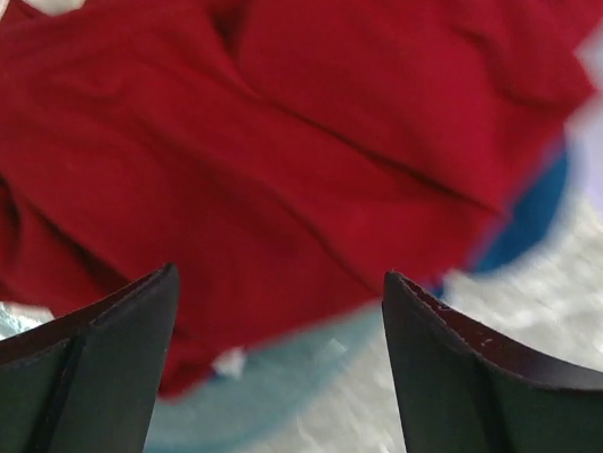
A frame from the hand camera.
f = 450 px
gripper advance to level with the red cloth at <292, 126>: 8.0 centimetres.
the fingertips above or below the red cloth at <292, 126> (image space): Below.
